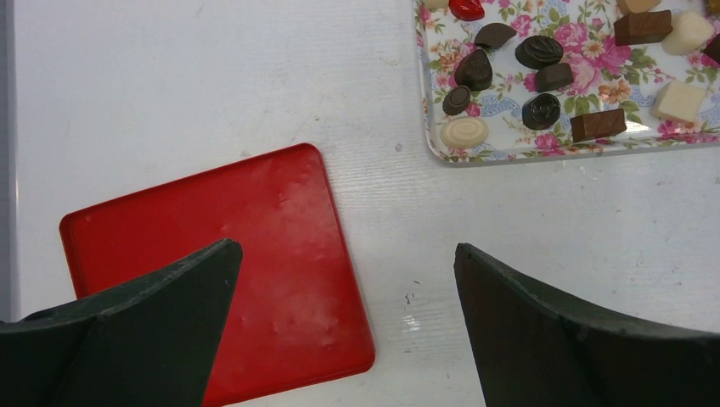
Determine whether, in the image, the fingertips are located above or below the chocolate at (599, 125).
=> below
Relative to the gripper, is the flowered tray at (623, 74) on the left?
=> no
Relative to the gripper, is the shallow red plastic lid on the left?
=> yes
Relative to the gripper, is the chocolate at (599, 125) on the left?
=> no
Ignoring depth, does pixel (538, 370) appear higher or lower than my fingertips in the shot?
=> lower
